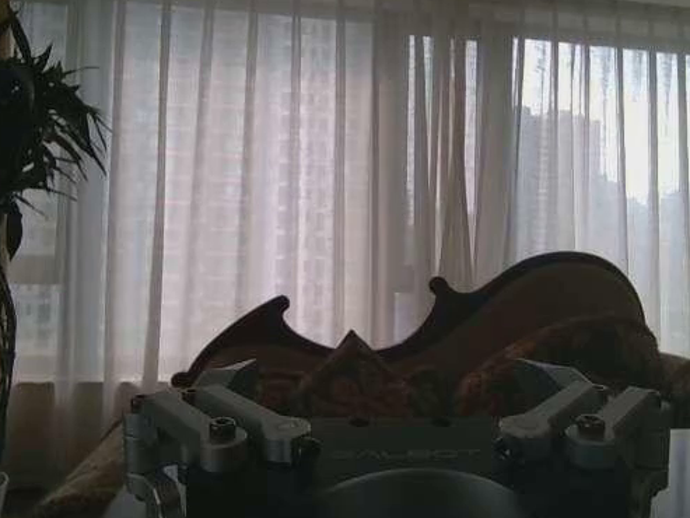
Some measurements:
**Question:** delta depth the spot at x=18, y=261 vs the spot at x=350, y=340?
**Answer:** 2.2 ft

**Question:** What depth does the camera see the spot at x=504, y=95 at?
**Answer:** 8.5 ft

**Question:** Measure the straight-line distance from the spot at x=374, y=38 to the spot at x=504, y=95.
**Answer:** 2.2 ft

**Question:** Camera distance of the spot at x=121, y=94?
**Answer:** 7.8 ft

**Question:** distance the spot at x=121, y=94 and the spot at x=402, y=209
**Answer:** 4.4 ft

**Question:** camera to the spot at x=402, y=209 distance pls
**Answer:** 8.3 ft

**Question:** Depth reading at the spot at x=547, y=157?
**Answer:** 8.6 ft

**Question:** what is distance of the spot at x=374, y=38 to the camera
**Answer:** 8.2 ft

